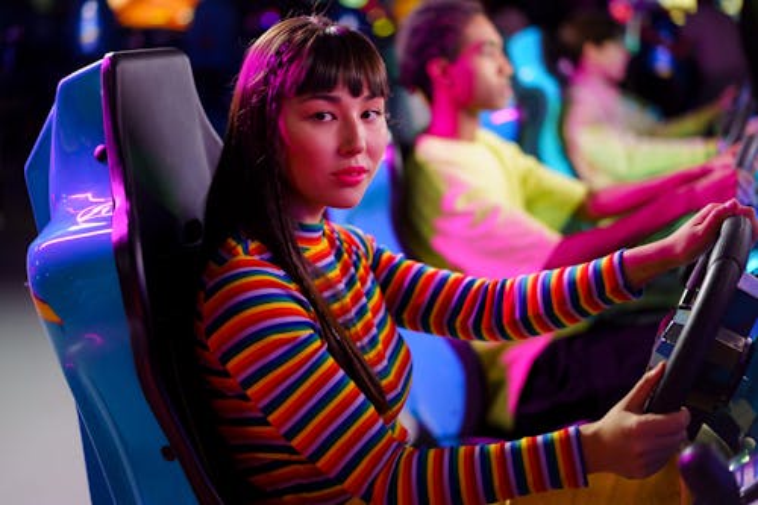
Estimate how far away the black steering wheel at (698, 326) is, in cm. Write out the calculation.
Edge pixels: (745, 217), (651, 412)
True span ≈ 20.5 cm
Apparent span = sqrt((745 - 651)^2 + (412 - 217)^2) = 216 px
Focal length ≈ 1000 px
Depth = focal length * true span / apparent span = 1000 * 20.5 / 216 = 94.9 cm
